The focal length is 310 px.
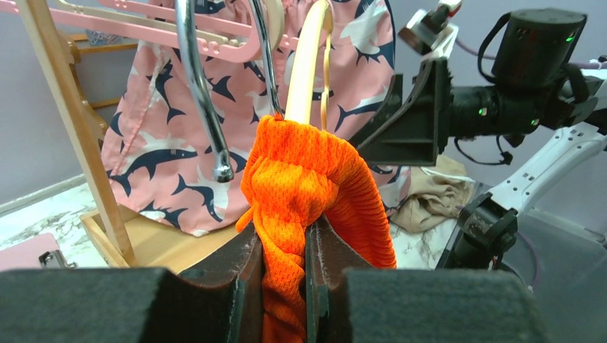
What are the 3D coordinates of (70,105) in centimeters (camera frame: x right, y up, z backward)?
(-26.4, 7.8, -34.3)

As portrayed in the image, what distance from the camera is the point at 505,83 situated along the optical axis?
1.040ft

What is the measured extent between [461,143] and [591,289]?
0.402 m

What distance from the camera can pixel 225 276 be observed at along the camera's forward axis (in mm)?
69

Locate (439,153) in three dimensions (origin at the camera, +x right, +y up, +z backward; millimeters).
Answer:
(140, 22, -326)

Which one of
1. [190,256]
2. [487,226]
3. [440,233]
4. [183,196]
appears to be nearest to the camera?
[487,226]

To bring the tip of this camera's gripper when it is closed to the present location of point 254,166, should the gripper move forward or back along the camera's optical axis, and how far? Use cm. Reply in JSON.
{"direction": "back", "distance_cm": 3.7}

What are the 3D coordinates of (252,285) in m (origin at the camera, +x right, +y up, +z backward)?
(-0.013, -0.026, -0.073)

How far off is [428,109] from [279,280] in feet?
0.830

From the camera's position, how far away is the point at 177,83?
0.588 metres

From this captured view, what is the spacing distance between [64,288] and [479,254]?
2.056ft

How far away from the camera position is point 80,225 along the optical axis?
0.582 meters

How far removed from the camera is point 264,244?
0.326ft

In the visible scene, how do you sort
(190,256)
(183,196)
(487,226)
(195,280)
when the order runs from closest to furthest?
(195,280)
(487,226)
(190,256)
(183,196)

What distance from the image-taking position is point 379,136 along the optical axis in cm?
30.6

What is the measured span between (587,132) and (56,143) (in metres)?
0.988

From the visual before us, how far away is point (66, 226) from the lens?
576 millimetres

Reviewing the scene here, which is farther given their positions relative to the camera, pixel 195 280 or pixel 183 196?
pixel 183 196

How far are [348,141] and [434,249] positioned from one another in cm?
36.1

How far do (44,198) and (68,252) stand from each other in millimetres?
187

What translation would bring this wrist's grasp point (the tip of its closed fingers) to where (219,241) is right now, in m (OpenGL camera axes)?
(-0.155, -0.105, -0.428)

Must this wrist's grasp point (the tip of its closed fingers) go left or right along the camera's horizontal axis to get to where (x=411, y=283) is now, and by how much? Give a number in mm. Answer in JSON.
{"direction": "right", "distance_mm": 19}

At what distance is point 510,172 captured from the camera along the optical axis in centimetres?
77.8

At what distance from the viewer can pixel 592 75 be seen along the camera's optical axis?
1.209ft

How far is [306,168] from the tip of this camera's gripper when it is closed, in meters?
0.045

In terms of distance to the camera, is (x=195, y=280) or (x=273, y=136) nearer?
(x=195, y=280)

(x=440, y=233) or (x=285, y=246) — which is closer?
(x=285, y=246)
